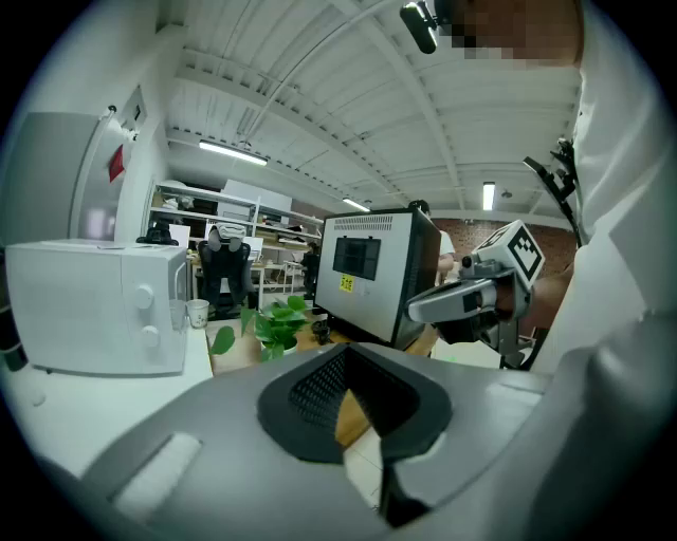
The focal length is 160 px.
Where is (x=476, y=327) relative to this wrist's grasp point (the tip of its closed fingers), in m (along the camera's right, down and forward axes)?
(0.181, 0.027, 0.068)

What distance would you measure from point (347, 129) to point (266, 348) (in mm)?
2795

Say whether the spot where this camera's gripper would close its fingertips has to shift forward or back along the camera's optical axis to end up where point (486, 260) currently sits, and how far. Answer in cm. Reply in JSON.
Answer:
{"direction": "forward", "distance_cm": 6.5}

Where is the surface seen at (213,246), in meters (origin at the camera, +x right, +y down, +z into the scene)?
(-1.125, -0.200, 1.172)

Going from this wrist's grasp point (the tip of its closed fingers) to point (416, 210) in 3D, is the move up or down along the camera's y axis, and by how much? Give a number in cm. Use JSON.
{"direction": "up", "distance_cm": 22.0}

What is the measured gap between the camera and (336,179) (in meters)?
3.530

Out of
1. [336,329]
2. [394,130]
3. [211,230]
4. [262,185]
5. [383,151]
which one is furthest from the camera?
[262,185]

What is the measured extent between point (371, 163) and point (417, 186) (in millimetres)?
1254

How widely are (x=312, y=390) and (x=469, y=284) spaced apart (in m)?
0.198

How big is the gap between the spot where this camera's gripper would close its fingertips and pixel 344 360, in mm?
17

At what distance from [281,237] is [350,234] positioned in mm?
3100

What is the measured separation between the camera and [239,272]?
1520 mm

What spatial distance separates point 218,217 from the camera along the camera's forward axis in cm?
230.2

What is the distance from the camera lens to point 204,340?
0.361m

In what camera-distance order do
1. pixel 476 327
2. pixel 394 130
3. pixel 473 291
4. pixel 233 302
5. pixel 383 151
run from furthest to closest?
1. pixel 383 151
2. pixel 394 130
3. pixel 233 302
4. pixel 476 327
5. pixel 473 291

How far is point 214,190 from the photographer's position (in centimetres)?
310.7

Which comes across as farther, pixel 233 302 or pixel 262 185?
pixel 262 185

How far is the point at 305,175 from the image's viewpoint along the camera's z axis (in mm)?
3449

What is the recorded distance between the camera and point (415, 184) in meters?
3.141

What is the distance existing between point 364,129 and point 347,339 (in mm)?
2669

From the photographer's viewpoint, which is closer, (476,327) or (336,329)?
(476,327)

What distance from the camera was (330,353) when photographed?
0.301 ft

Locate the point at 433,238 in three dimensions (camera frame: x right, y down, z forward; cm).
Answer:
(33.9, -11.6, 54.1)

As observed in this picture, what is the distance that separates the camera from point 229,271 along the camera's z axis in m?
1.423

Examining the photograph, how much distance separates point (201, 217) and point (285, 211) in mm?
1619

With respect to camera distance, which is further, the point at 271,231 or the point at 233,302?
the point at 271,231

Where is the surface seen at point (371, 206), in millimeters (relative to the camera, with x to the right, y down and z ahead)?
(891, -1880, 4531)
